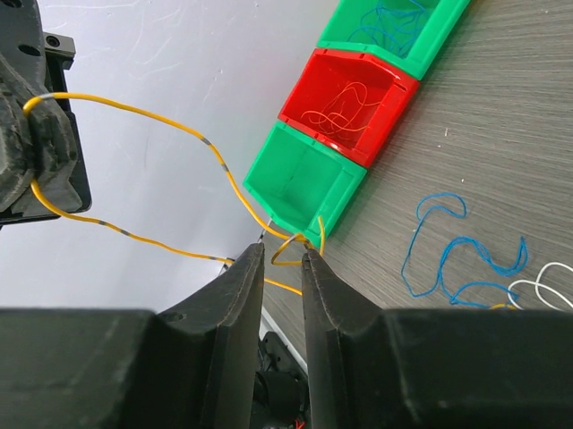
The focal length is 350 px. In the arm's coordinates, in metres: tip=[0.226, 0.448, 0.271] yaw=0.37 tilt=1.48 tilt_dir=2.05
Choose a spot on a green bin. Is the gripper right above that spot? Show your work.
Green bin: pixel (299, 179)
Going straight down, the gripper lands at: (281, 256)
Gap right in the picture ≈ -0.241 m (measured in the arm's xy plane; from this camera angle, the point appears right of the landing spot)
Gap up in the picture ≈ 0.291 m
Picture right, in the arm's axes = (cos(yaw), sin(yaw)) = (cos(0.37), sin(0.37)) = (0.932, 0.362)
Picture up, in the arm's axes = (-sin(yaw), cos(yaw)) = (-0.362, 0.932)
Move = gap right × picture right + gap up × picture up = -0.241 × (0.932, 0.362) + 0.291 × (-0.362, 0.932) = (-0.330, 0.184) m
Goal = tip + move = (0.226, 0.448) + (-0.330, 0.184) = (-0.104, 0.632) m
Distance to move = √((-0.330)² + 0.184²) = 0.378 m
Lined up (within 0.02 m)? 0.378 ≥ 0.02, so no
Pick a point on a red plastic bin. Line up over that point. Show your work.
Red plastic bin: pixel (346, 102)
Going straight down, the gripper lands at: (281, 256)
Gap right in the picture ≈ -0.121 m (measured in the arm's xy plane; from this camera angle, the point appears right of the landing spot)
Gap up in the picture ≈ 0.368 m
Picture right, in the arm's axes = (cos(yaw), sin(yaw)) = (cos(0.37), sin(0.37)) = (0.932, 0.362)
Picture up, in the arm's axes = (-sin(yaw), cos(yaw)) = (-0.362, 0.932)
Move = gap right × picture right + gap up × picture up = -0.121 × (0.932, 0.362) + 0.368 × (-0.362, 0.932) = (-0.246, 0.299) m
Goal = tip + move = (0.226, 0.448) + (-0.246, 0.299) = (-0.020, 0.747) m
Distance to move = √((-0.246)² + 0.299²) = 0.387 m
Lined up before moving (within 0.02 m)? 0.387 ≥ 0.02, so no
